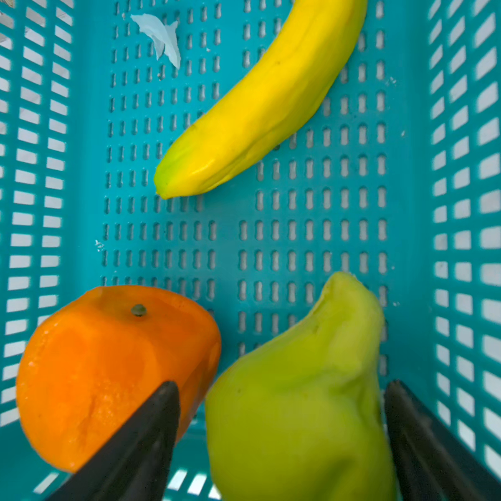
Subtracting the camera distance of the pale green fruit seen at (300, 391) from that of the banana, is the result positive or negative?
Answer:
positive
If an editor dragged the two together until they overlapped, respecting occlusion by depth, which of the pale green fruit seen at (300, 391) or the banana would get covered?
Answer:
the banana
